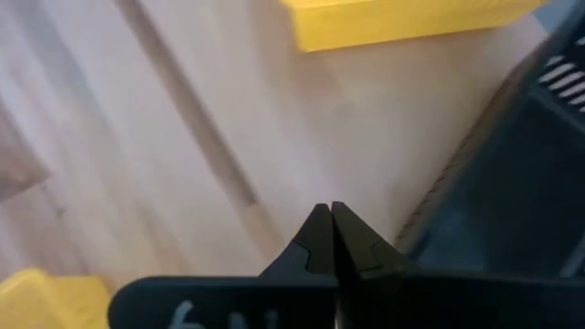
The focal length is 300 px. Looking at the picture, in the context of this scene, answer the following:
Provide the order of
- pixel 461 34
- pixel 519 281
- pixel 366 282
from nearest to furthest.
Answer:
pixel 519 281 → pixel 366 282 → pixel 461 34

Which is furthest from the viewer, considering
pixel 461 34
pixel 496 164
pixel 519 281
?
pixel 461 34

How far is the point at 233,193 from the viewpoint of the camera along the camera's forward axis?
193mm

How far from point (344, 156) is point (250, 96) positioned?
76 millimetres

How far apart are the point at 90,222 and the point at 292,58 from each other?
6.77 inches

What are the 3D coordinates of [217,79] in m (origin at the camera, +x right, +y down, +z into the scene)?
(-0.056, -0.061, 0.203)

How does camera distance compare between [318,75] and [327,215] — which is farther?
[318,75]

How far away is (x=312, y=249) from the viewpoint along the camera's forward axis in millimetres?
69

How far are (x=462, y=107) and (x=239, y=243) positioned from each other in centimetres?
18.0

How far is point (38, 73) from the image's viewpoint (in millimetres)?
198

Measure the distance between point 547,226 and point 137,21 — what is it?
0.308 meters

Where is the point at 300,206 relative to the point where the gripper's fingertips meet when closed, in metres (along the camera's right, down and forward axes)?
(-0.009, 0.008, 0.084)

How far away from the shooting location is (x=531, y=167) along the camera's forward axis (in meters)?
0.188

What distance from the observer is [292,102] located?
0.664 feet

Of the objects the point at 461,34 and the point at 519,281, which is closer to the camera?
the point at 519,281

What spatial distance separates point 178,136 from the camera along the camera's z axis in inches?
7.75

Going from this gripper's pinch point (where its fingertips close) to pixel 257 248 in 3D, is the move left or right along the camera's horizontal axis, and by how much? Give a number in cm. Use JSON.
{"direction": "left", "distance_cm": 3.7}

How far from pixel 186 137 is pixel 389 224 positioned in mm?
147

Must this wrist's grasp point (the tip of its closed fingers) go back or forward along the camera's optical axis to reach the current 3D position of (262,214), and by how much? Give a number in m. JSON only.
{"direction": "forward", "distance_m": 0.083}

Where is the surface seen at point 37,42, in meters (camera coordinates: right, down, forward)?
(-0.180, -0.086, 0.201)

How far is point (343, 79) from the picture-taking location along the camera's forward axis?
0.207 meters

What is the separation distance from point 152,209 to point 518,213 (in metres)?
0.235

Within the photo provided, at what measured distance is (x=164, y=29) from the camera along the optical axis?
20.7 cm

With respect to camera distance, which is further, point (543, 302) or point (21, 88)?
point (21, 88)

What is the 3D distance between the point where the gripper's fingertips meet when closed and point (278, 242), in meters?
0.090

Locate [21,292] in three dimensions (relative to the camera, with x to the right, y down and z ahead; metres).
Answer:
(-0.121, 0.055, 0.127)

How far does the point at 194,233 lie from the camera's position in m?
0.189
